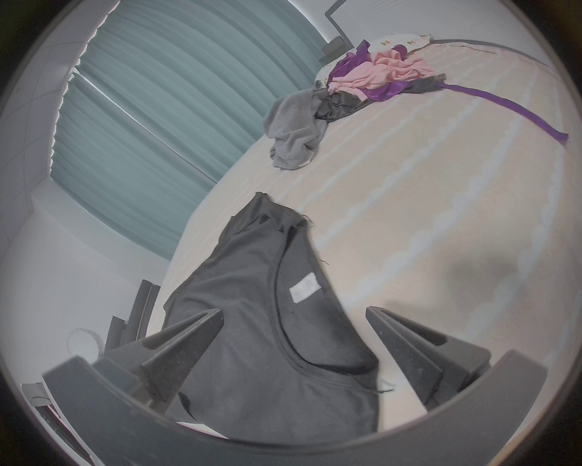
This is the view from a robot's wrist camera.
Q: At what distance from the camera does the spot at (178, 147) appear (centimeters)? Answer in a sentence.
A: Measured from the camera, the spot at (178, 147) is 118.9 centimeters away.
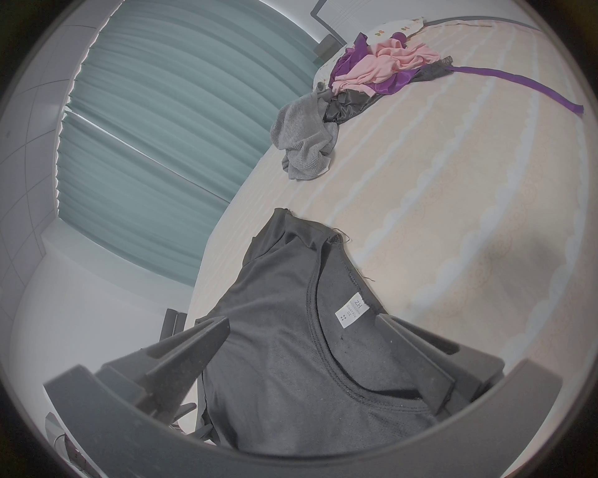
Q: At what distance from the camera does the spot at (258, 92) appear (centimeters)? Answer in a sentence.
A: Measured from the camera, the spot at (258, 92) is 101.3 centimeters away.
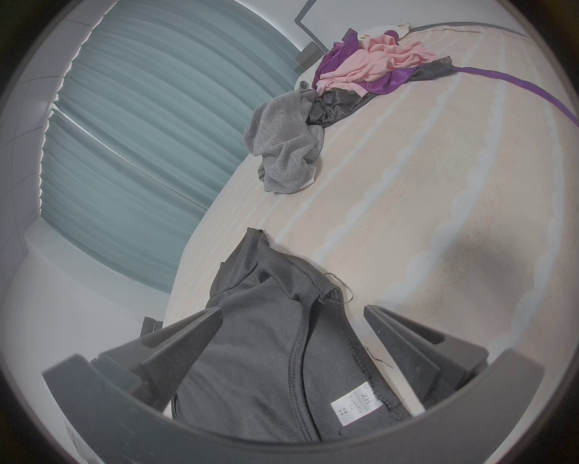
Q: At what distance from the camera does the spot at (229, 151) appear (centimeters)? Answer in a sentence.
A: Measured from the camera, the spot at (229, 151) is 123.0 centimeters away.
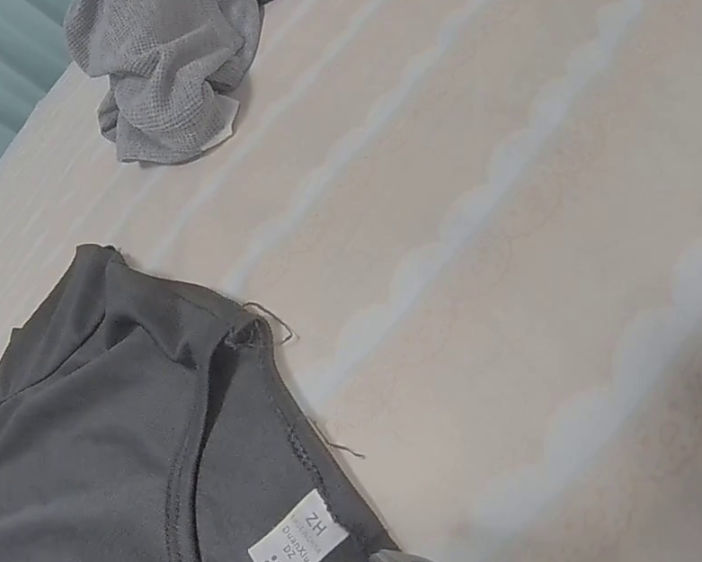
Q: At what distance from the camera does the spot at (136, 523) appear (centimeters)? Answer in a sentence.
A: Measured from the camera, the spot at (136, 523) is 16.4 centimeters away.
